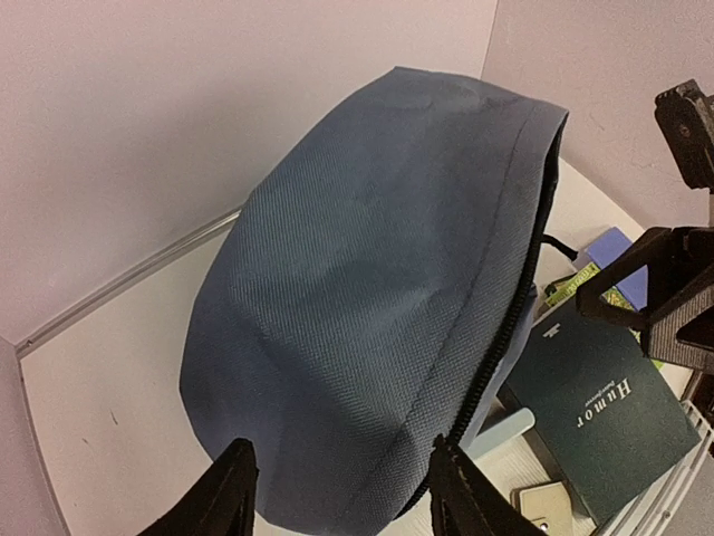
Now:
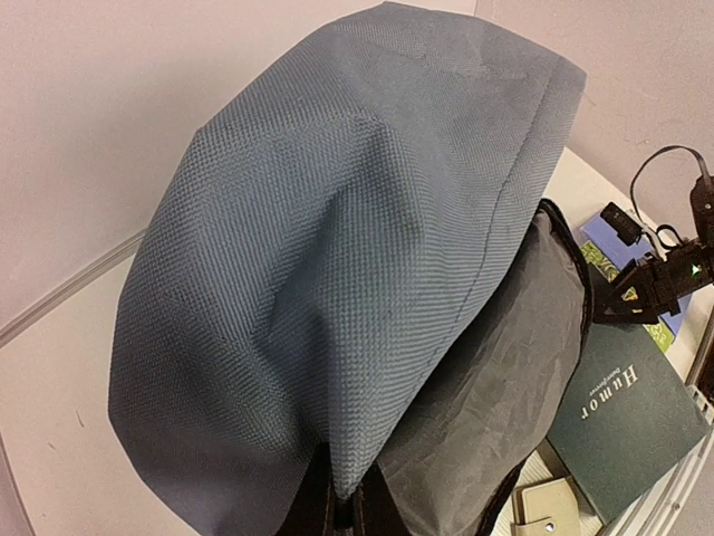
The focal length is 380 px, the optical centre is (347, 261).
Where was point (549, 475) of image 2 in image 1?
[546, 479]
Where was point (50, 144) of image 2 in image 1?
[91, 163]
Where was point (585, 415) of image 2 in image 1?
[580, 424]
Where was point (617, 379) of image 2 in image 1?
[611, 391]
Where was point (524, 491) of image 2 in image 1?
[522, 493]
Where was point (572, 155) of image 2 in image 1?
[581, 177]
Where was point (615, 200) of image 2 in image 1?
[620, 224]
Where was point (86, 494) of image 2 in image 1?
[116, 486]
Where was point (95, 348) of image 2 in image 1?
[129, 352]
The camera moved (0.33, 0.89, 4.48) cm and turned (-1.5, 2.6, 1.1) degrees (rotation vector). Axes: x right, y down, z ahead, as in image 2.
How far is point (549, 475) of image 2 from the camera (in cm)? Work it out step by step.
In image 1: (546, 479)
Lens distortion: too large to triangulate
Estimated depth ~ 35.4 cm
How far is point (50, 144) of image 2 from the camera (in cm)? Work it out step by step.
In image 1: (91, 163)
Lens distortion: too large to triangulate
Estimated depth ~ 36.0 cm
